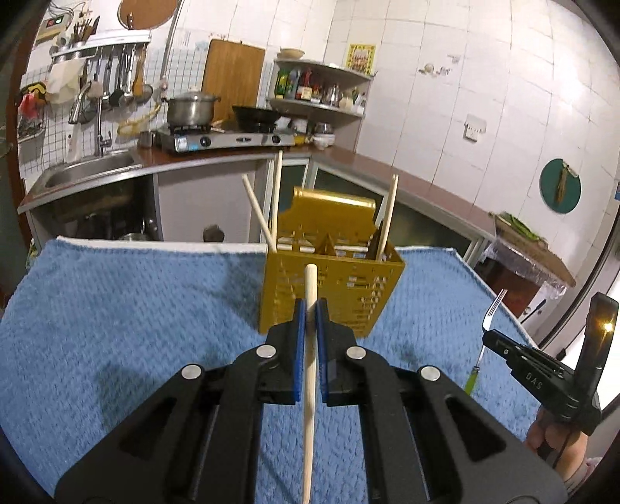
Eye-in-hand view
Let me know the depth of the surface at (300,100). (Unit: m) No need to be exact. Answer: 1.5
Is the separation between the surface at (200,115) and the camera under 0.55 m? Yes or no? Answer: no
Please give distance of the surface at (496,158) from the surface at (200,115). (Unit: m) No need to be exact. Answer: 1.7
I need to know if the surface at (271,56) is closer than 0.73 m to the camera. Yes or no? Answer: no
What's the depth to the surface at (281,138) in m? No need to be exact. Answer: 1.2
